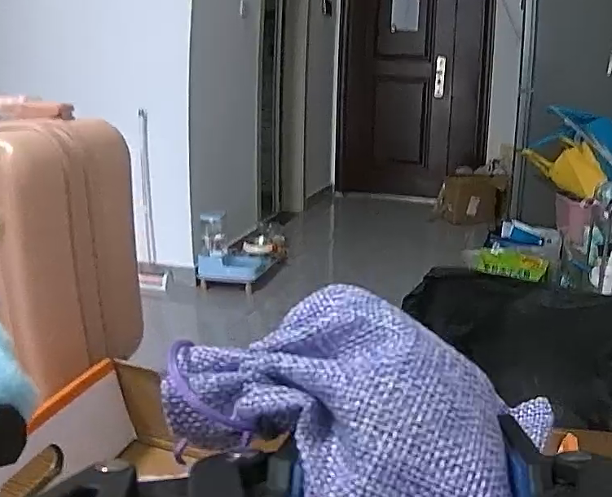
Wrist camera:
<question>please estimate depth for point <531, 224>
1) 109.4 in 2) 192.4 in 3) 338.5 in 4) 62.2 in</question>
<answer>1) 109.4 in</answer>
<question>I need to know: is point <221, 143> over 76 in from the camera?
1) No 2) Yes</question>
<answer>2) Yes</answer>
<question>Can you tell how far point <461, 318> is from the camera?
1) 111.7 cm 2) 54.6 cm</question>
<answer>1) 111.7 cm</answer>
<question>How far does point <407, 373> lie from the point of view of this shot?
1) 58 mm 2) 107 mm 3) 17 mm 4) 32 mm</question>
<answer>2) 107 mm</answer>
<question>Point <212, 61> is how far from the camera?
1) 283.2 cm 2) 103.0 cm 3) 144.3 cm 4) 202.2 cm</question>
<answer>1) 283.2 cm</answer>
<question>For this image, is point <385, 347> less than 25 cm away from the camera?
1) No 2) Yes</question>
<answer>2) Yes</answer>
